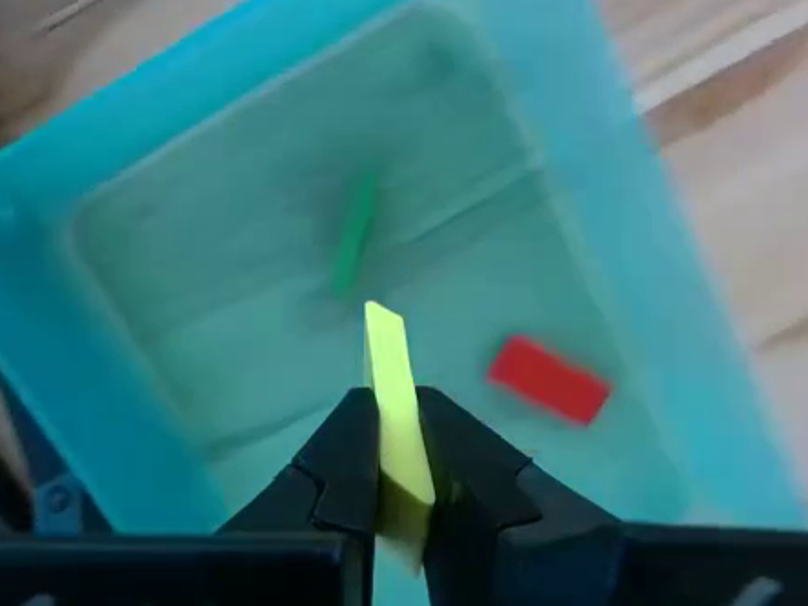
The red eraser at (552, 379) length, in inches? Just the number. 1.9
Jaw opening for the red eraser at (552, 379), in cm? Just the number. 2.3
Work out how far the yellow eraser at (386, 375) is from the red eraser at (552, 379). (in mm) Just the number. 150
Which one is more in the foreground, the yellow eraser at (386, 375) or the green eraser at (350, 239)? yellow eraser
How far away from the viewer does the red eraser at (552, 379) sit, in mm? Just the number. 233
